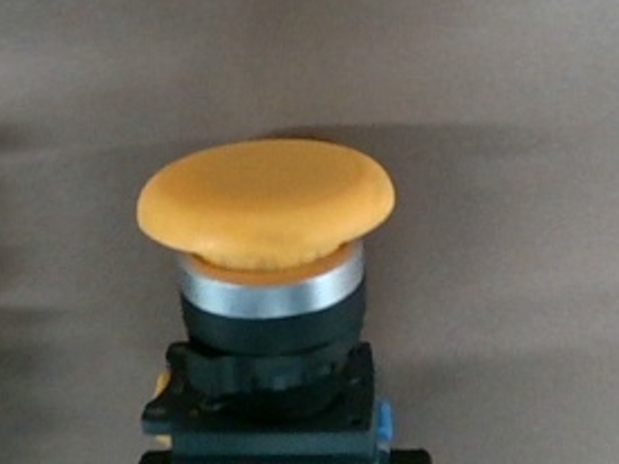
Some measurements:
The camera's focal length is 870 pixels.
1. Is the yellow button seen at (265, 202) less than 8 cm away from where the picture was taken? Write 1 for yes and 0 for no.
0
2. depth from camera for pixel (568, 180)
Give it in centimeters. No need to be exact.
16 cm
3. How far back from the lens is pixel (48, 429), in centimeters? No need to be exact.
18 cm
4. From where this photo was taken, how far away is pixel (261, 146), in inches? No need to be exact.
6 in
